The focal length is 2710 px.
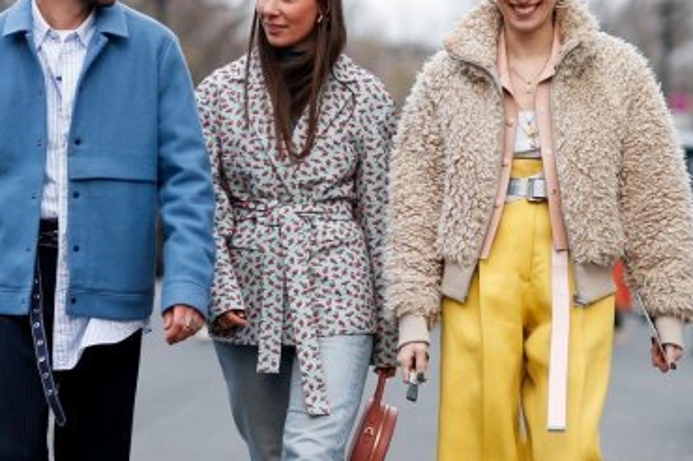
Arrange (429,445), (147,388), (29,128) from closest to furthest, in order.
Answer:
(29,128)
(429,445)
(147,388)

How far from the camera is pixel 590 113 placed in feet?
20.1

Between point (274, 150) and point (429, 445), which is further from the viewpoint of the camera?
point (429, 445)

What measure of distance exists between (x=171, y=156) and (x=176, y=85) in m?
0.17

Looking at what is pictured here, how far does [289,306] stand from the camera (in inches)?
243

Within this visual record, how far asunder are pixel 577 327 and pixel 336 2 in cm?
93

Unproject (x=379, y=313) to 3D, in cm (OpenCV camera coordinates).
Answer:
(8, 19, 635)

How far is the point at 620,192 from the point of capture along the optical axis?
623 centimetres

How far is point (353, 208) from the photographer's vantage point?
6.36 m

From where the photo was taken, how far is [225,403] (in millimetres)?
15252

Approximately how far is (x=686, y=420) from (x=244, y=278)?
873 centimetres

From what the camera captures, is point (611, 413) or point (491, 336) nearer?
point (491, 336)

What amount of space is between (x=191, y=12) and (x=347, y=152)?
57119mm

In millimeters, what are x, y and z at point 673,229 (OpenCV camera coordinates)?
(745, -2, 6195)

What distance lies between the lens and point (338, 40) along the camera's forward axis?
627 centimetres

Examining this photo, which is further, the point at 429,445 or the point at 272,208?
the point at 429,445

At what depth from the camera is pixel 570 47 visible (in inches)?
242

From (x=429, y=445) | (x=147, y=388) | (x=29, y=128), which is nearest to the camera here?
(x=29, y=128)

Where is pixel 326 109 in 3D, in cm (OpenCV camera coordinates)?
(-5, -28, 625)

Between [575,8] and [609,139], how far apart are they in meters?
0.32

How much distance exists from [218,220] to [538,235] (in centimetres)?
75

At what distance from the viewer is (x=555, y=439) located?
6.09 metres

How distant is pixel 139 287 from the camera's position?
20.1 feet
